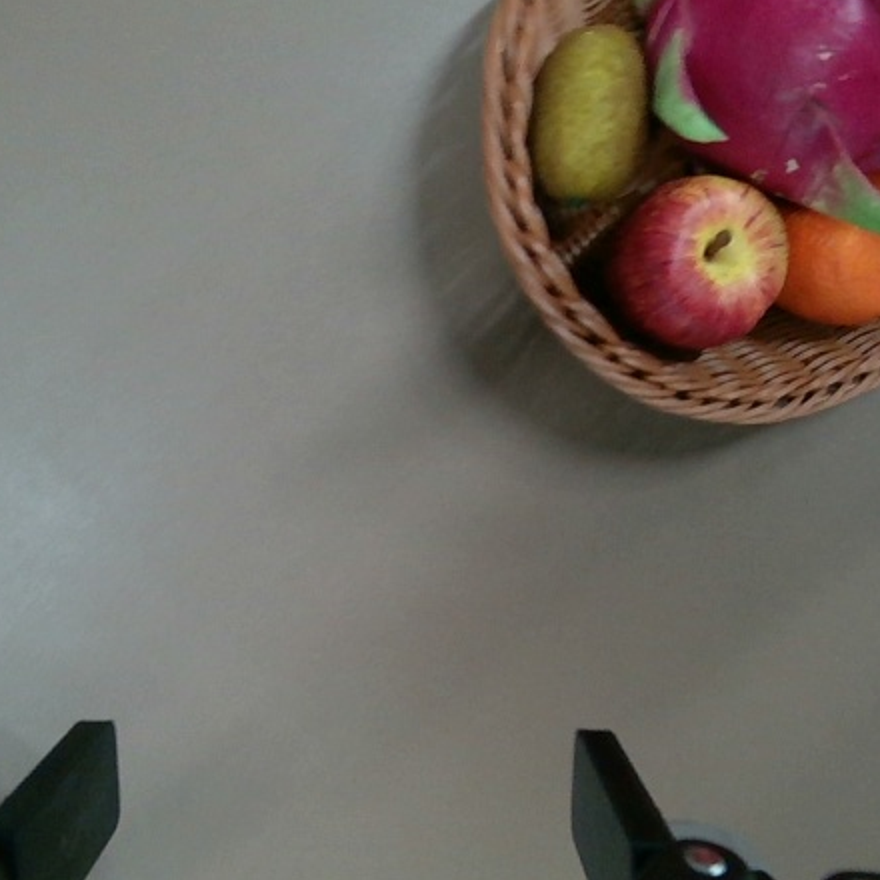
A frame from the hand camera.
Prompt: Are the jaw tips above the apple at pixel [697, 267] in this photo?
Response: No

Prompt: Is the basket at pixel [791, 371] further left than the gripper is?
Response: No

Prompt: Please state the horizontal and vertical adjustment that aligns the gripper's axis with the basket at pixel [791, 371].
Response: 7.4 in right / 3.7 in up

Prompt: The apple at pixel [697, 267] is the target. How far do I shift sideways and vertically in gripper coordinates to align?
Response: 5.2 in right / 5.3 in up

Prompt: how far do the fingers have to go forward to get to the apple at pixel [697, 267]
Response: 6.3 in

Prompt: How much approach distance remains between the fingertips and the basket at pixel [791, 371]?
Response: 7.5 in

